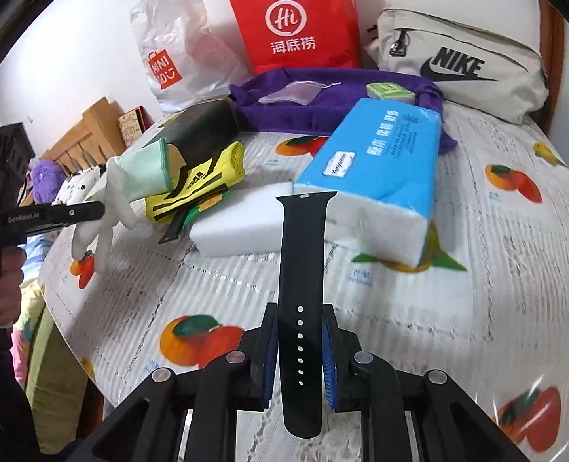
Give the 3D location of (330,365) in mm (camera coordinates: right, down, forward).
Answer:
(16, 48, 76)

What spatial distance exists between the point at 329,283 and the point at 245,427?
0.371 ft

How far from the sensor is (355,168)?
14.7 centimetres

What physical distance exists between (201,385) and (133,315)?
0.556ft

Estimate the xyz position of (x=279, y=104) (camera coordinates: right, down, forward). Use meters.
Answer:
(-0.011, -0.209, 0.363)

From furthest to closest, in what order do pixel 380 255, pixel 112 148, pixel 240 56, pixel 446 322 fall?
pixel 112 148 > pixel 240 56 > pixel 380 255 > pixel 446 322

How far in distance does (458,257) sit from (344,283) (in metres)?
0.093

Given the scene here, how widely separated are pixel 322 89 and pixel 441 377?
1.489ft

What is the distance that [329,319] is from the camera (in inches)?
3.91

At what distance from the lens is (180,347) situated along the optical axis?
0.156 metres

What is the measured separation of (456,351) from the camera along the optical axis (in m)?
0.109

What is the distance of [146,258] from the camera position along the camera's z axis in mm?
224

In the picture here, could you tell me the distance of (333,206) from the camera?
0.151 meters

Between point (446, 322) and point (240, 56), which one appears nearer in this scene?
point (446, 322)

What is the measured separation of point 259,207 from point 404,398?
0.151 m

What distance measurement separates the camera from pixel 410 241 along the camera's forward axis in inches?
5.42

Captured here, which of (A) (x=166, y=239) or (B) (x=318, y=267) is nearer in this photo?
(B) (x=318, y=267)

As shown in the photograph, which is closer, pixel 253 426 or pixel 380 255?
pixel 253 426

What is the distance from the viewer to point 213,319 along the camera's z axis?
166mm

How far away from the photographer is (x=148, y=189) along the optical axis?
206 mm

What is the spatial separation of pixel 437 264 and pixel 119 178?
28.5 cm

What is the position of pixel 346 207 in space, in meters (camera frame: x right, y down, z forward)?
(0.038, -0.015, 0.147)

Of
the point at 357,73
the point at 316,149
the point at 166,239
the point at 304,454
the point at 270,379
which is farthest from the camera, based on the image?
the point at 357,73
